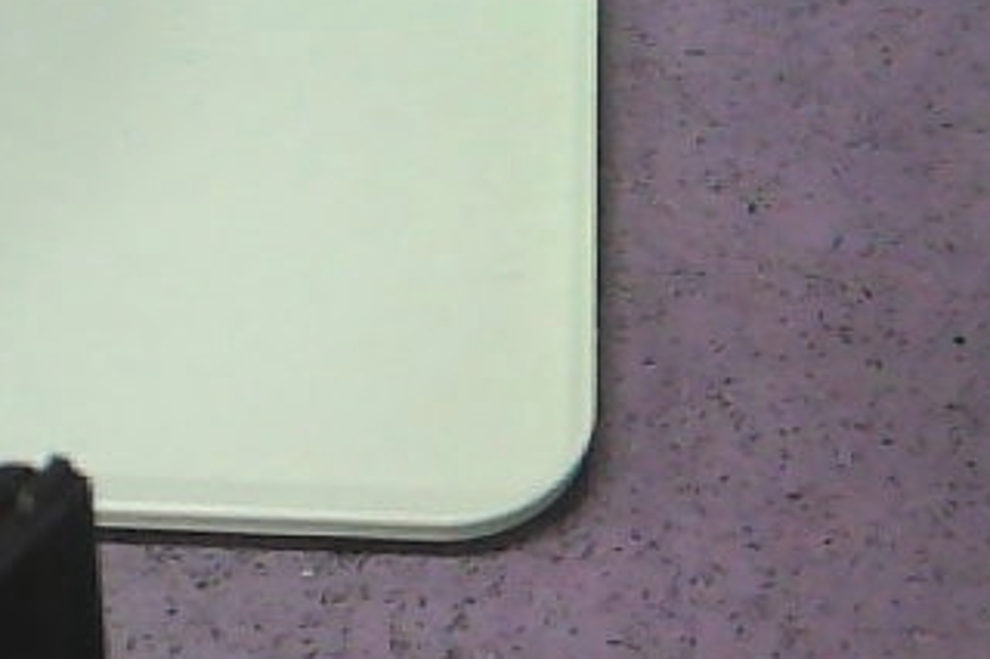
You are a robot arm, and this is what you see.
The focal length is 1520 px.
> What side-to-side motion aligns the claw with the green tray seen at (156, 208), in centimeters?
11.2 to the left
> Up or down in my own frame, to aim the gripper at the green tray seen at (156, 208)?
down
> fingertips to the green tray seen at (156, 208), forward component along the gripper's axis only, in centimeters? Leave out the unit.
28.5
